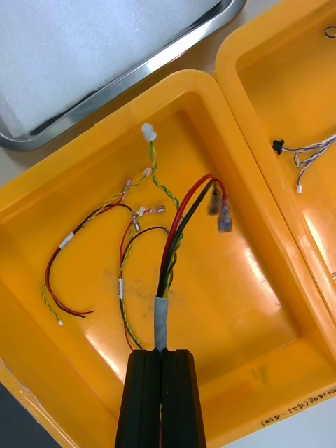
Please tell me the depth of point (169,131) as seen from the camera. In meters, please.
Approximately 0.267 meters.
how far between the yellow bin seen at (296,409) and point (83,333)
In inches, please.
About 9.6 inches apart.
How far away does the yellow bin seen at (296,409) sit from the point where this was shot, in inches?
11.0 inches.
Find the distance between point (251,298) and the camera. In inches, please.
Around 12.6 inches.
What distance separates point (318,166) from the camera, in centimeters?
Close to 28.0 centimeters.
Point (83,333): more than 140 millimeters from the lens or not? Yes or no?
Yes.
